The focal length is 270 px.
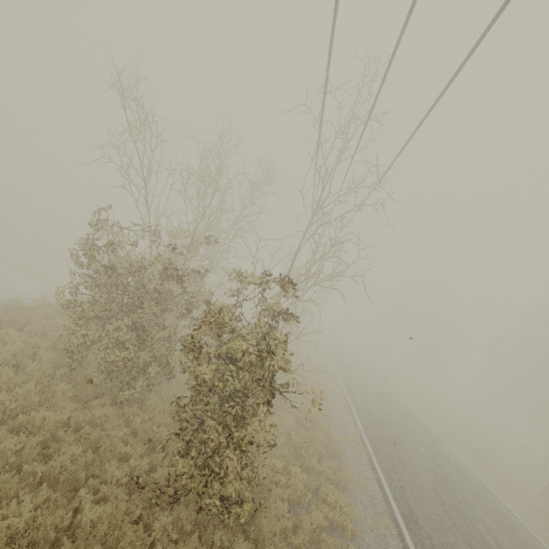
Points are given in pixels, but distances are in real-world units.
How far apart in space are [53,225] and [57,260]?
2165cm

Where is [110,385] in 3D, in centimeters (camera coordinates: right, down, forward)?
(-472, 319, 789)

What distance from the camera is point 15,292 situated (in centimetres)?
1397

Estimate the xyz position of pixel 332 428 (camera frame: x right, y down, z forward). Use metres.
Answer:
(2.83, 7.52, 13.40)

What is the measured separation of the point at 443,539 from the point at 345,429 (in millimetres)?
5619

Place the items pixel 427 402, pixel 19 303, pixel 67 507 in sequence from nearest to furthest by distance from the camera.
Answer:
pixel 67 507 < pixel 19 303 < pixel 427 402

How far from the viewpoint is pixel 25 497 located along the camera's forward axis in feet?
15.7

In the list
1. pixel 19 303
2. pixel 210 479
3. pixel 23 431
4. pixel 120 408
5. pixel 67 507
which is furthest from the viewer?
pixel 19 303

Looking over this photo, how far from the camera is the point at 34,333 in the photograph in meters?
10.2

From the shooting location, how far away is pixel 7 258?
1883 centimetres

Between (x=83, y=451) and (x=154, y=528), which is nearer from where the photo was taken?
(x=154, y=528)

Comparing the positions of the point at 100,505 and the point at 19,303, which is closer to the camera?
the point at 100,505

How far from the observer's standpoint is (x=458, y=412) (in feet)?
95.7

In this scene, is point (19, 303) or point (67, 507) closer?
point (67, 507)

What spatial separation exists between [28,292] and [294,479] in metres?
15.8

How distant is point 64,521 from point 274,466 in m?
5.54

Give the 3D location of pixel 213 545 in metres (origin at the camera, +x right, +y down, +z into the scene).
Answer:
(-1.31, 5.80, 5.88)

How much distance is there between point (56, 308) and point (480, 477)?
23704 mm

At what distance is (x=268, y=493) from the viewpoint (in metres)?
7.60

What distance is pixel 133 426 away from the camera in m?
8.00

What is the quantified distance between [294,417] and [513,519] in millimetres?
10309

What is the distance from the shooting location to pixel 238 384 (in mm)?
4824
